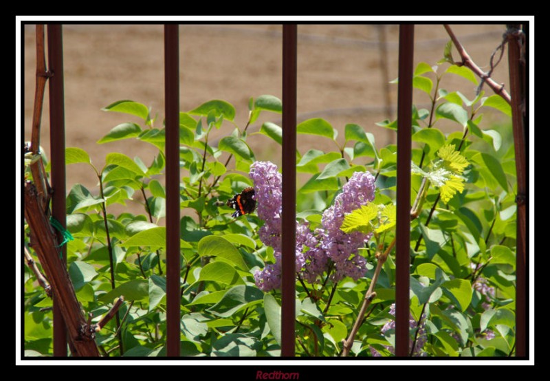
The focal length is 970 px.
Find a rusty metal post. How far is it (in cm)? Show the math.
Location: (522, 173)
Edges: (516, 25), (522, 355)
Apparent span = √((522 - 516)² + (355 - 25)²) = 330 px
Actual span ≈ 37.2 cm
Depth = focal length · actual span / apparent span = 970 · 37.2 / 330 = 109.3 cm
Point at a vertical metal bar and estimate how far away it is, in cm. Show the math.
Location: (58, 157)
Edges: (56, 25), (61, 355)
Apparent span = √((61 - 56)² + (355 - 25)²) = 330 px
Actual span ≈ 36.8 cm
Depth = focal length · actual span / apparent span = 970 · 36.8 / 330 = 108.2 cm
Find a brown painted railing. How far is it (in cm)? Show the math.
Location: (291, 183)
Edges: (54, 169), (525, 197)
Apparent span = √((525 - 54)² + (197 - 169)²) = 472 px
Actual span ≈ 52.0 cm
Depth = focal length · actual span / apparent span = 970 · 52.0 / 472 = 106.9 cm
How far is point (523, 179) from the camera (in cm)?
110.2
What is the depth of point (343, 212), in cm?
113.5
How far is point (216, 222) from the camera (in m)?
1.405
